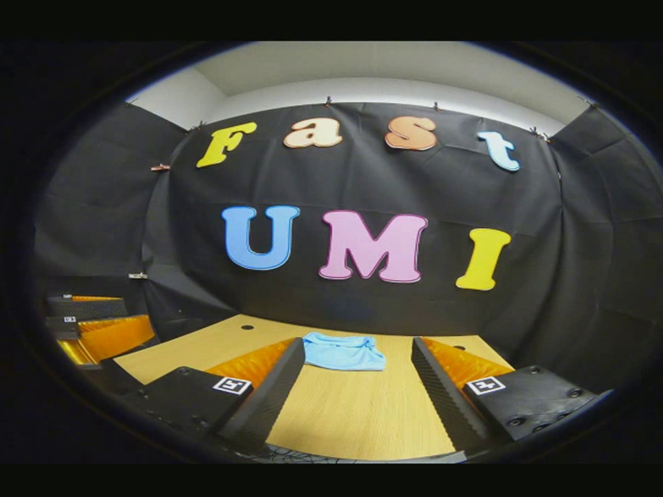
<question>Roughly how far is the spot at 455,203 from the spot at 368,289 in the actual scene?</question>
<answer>49.0 cm</answer>
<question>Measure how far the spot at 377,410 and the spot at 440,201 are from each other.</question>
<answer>About 76.2 cm.</answer>
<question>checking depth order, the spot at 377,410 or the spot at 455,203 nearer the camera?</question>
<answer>The spot at 377,410, I think.</answer>
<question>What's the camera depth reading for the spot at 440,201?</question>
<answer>Looks like 64.9 cm.</answer>
